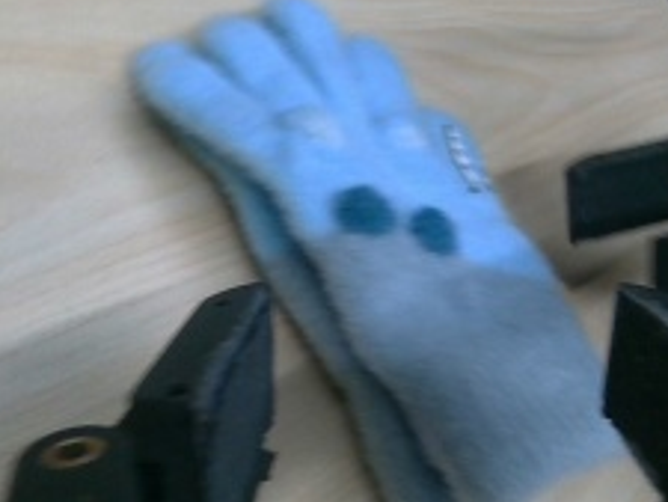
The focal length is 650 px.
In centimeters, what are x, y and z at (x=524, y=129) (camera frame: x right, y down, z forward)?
(6.9, -4.4, 23.1)

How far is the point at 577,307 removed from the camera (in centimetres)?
20.1

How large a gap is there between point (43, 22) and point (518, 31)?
18.6 cm

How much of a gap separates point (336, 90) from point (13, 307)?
88mm

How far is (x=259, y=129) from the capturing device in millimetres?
139

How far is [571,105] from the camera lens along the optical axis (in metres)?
0.261

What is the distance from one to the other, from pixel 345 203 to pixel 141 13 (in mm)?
71

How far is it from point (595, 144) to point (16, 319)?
0.729 ft

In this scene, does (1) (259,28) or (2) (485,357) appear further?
(1) (259,28)

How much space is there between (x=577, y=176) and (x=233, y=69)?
9.5 cm

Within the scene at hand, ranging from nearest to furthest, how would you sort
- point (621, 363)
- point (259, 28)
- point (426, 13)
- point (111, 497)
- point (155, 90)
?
point (111, 497), point (621, 363), point (155, 90), point (259, 28), point (426, 13)

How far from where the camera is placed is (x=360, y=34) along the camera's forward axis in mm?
203

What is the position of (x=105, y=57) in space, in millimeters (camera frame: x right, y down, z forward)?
(-50, -42, 148)

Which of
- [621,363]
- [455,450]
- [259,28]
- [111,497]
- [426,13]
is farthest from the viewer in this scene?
[426,13]

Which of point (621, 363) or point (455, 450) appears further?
point (455, 450)

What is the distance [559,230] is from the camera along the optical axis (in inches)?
8.46

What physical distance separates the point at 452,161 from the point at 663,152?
0.060 meters

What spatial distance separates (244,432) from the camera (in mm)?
81

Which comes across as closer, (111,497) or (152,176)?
(111,497)

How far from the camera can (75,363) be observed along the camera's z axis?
11.4 cm

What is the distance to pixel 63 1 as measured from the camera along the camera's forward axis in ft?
0.491

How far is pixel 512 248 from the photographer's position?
0.157 m

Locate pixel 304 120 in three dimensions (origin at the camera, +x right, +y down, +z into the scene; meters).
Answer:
(-0.006, -0.028, 0.143)
